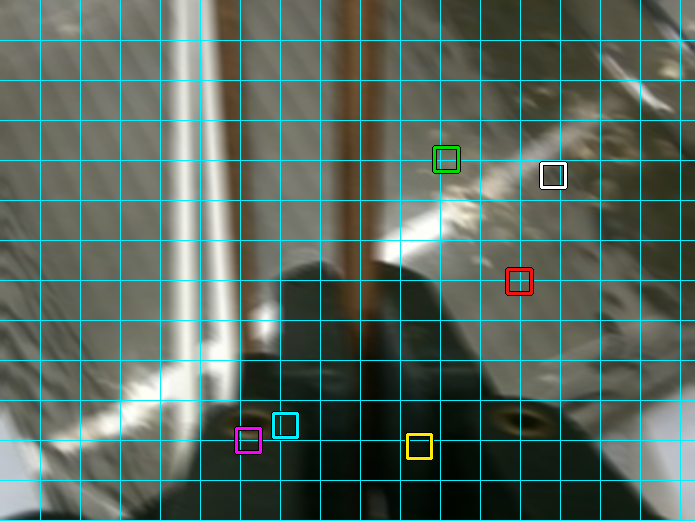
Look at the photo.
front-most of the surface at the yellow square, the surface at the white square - the surface at the yellow square
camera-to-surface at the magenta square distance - 68 millimeters
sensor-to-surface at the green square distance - 228 millimeters
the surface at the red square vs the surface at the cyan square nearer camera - the surface at the cyan square
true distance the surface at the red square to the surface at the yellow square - 150 millimeters
